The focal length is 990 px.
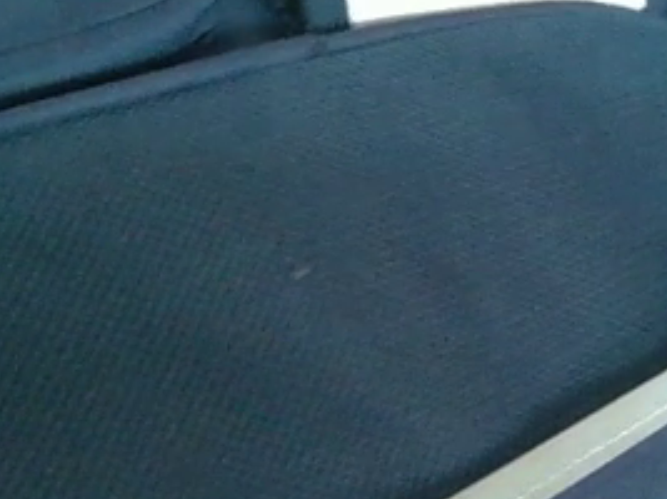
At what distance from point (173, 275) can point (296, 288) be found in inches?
0.82

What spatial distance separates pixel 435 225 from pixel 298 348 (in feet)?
0.13

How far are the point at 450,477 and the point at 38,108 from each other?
93mm

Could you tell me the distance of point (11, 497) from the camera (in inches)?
5.66

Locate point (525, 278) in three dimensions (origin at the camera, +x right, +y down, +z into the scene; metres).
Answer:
(0.038, 0.006, 0.194)

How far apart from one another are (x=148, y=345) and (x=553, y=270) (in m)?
0.08

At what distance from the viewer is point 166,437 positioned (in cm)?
15.4

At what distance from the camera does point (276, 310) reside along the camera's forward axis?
0.17 meters

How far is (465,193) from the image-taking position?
0.20m

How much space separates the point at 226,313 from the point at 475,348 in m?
0.05

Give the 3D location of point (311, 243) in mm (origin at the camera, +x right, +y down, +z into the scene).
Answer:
(-4, -1, 178)

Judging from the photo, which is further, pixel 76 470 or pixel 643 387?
pixel 643 387

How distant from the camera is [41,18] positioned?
0.634 ft

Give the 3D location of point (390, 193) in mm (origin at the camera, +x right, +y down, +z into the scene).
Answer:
(11, -10, 190)

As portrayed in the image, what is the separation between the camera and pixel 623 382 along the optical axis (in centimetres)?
18.9

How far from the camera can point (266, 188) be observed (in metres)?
0.18

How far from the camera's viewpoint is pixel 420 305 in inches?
7.10

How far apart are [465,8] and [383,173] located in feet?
0.20

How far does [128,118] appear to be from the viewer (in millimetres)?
177
